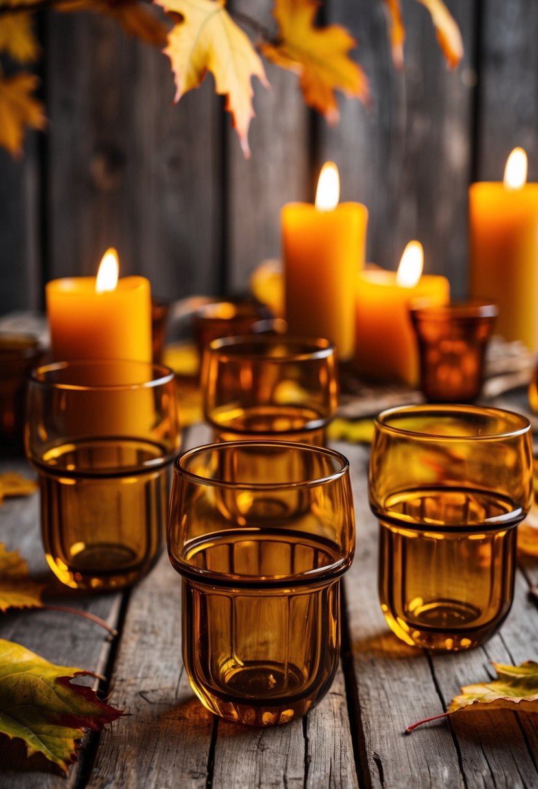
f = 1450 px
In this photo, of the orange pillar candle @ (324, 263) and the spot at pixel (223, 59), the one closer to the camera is the spot at pixel (223, 59).
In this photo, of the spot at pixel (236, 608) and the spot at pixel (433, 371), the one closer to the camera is the spot at pixel (236, 608).
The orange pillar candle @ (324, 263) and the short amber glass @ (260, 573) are 35.7 cm apart.
